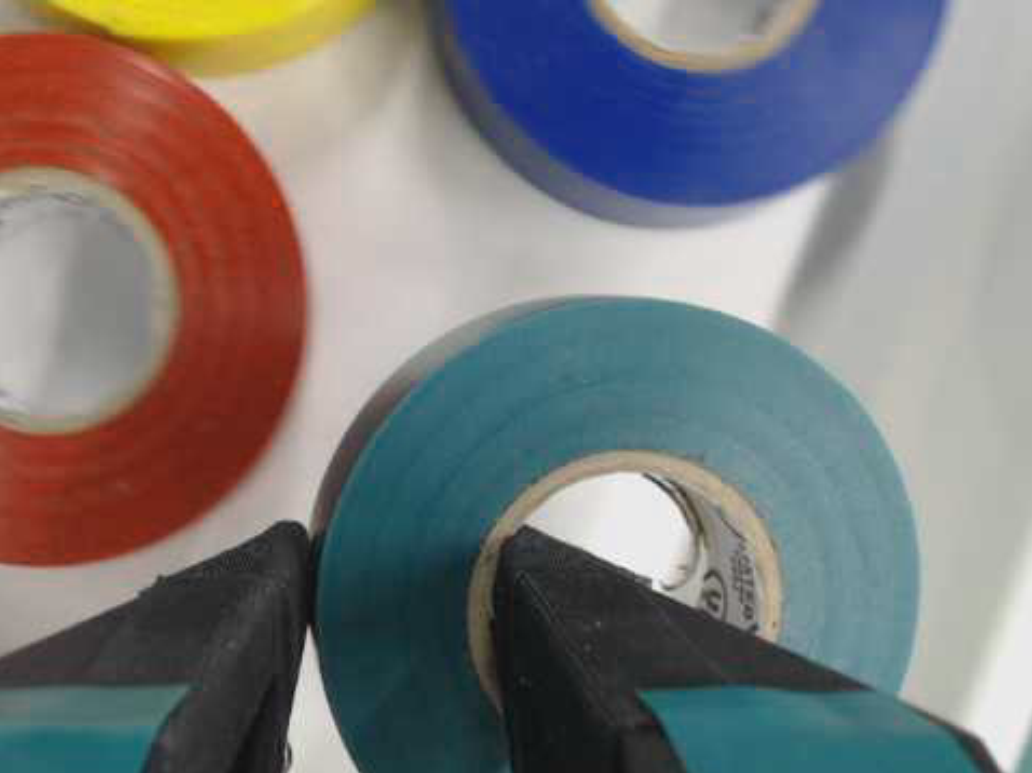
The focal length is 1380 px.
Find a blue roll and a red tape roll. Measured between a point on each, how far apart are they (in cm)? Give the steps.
Blue roll: pixel (637, 130), depth ≈ 19.2 cm
Red tape roll: pixel (85, 106), depth ≈ 18.6 cm
Gap in the image plane ≈ 7.6 cm
Depth gap = 19.2 - 18.6 = 0.6 cm
Straight-line distance = √(gap in the image plane² + depth gap²) = √(7.6² + 0.6²) = 7.6 cm
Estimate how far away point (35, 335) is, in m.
0.203
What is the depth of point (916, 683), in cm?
18.4
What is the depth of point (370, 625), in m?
0.135
